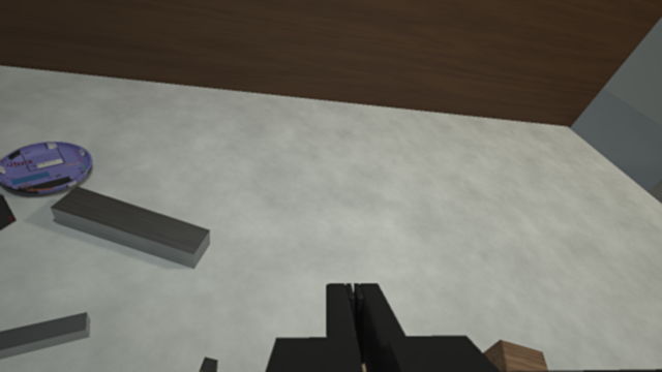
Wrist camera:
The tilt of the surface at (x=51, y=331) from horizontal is 0 deg.
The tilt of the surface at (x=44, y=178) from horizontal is 0 deg.
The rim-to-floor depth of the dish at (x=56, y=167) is 1.0 cm.
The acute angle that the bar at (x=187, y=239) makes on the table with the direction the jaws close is 13 deg.
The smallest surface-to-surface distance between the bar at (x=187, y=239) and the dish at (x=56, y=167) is 1.9 cm.
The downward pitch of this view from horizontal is 40 deg.
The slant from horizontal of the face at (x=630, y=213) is 0 deg.
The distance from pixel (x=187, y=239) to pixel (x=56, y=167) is 18.8 cm.
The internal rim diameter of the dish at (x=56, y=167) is 7.8 cm.
